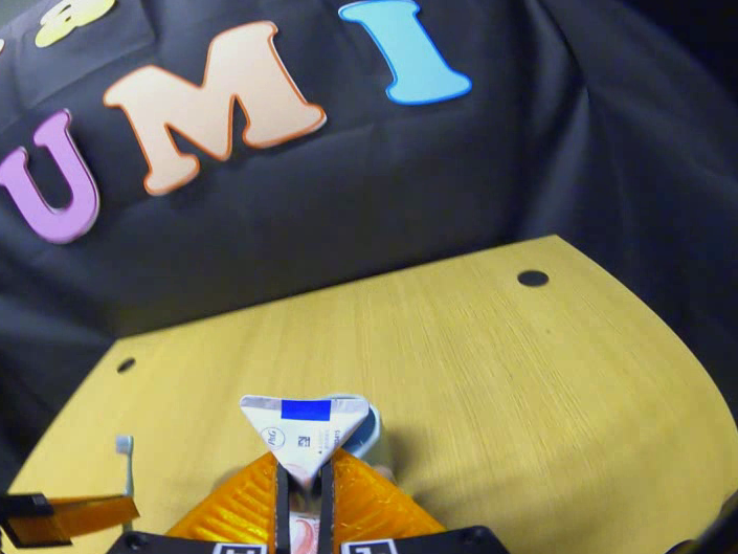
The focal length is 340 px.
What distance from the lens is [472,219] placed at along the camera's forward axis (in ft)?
2.173

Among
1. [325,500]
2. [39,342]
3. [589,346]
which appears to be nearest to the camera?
[325,500]

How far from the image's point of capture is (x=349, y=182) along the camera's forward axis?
1.970 ft

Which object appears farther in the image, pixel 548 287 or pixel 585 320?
pixel 548 287

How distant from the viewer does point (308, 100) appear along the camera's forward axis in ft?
1.705

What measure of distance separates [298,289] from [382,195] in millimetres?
278

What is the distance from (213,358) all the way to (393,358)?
0.325m

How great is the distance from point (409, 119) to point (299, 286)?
439mm

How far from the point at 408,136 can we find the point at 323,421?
1.922ft

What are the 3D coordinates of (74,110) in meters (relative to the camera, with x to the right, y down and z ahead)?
(-0.557, -0.423, 0.395)

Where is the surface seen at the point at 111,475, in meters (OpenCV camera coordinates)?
(-0.354, 0.319, 0.286)

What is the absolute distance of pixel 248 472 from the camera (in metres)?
0.100

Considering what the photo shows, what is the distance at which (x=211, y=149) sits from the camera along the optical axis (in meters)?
0.529

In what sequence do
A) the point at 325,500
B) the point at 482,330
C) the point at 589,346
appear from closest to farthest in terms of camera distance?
the point at 325,500, the point at 589,346, the point at 482,330

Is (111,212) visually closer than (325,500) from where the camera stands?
No

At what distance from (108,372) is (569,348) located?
0.873 m

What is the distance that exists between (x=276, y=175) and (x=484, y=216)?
0.420m

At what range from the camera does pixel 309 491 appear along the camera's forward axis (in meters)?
0.098

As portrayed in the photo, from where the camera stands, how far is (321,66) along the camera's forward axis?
1.621ft

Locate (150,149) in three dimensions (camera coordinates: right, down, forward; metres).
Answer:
(-0.395, -0.294, 0.495)

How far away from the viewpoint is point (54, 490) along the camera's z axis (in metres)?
0.232

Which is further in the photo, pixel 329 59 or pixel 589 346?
pixel 329 59

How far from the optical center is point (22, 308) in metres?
0.468
